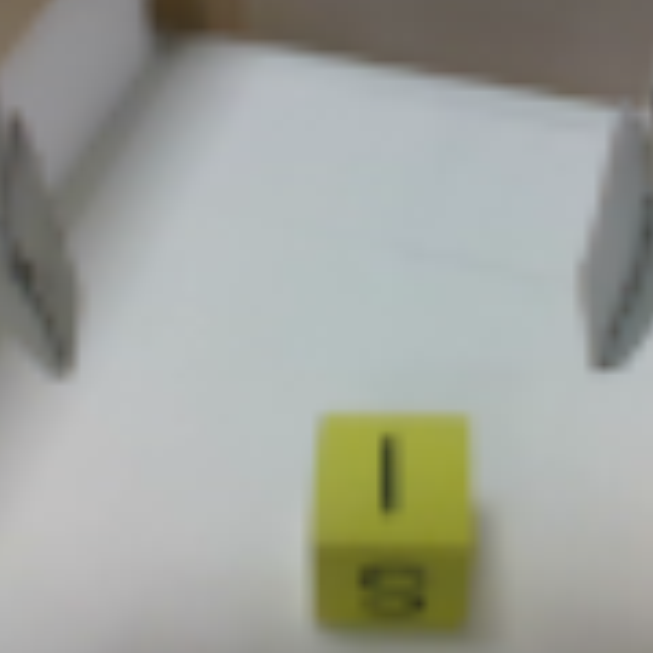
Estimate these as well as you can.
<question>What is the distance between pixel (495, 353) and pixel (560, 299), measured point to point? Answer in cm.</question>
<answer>2.9 cm</answer>
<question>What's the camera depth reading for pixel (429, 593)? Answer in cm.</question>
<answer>24.3 cm</answer>
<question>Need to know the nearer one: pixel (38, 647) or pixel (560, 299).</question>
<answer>Pixel (38, 647)</answer>
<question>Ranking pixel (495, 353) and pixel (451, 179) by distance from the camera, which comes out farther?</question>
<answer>Pixel (451, 179)</answer>
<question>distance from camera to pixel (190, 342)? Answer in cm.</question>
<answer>31.4 cm</answer>
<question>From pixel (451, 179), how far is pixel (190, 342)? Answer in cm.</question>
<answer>10.2 cm</answer>
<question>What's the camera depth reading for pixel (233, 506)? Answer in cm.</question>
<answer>27.8 cm</answer>
